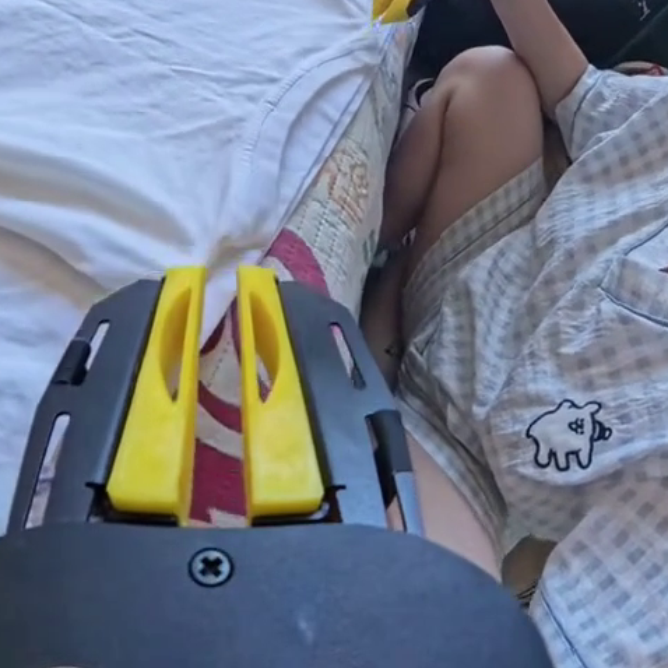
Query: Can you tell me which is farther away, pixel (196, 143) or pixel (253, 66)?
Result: Pixel (253, 66)
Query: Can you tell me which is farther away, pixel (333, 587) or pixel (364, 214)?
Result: Pixel (364, 214)
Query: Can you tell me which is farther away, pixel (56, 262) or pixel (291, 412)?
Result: Pixel (56, 262)
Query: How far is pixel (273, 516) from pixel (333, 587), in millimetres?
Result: 20 millimetres
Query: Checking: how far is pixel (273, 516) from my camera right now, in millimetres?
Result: 68 millimetres
